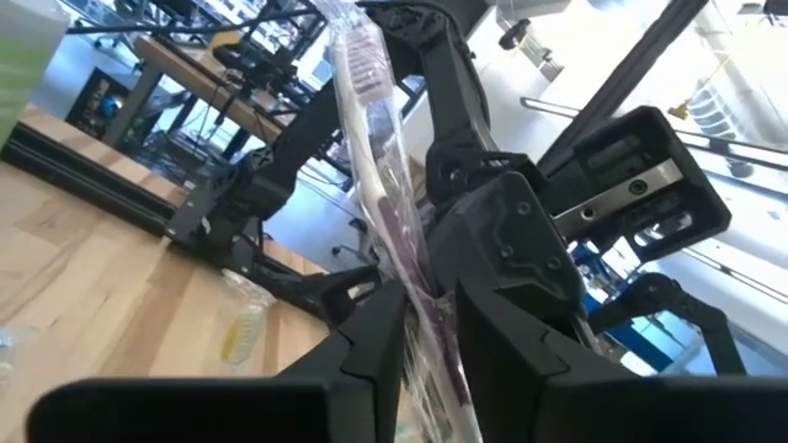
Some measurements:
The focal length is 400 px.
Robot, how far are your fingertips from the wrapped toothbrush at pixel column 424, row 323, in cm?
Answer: 1.2 cm.
